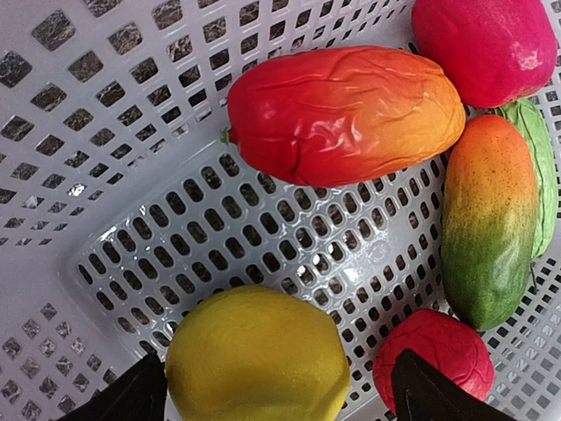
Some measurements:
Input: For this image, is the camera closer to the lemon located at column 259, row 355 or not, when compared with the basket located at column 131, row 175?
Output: Yes.
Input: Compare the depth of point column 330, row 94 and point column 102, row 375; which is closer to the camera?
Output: point column 330, row 94
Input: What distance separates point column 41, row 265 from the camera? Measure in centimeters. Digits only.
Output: 10.3
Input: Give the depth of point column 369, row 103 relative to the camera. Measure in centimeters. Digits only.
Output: 9.2
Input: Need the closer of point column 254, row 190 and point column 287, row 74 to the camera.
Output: point column 287, row 74
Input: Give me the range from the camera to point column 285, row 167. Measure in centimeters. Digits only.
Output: 10.1
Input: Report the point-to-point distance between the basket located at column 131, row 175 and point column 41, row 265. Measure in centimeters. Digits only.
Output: 6.1
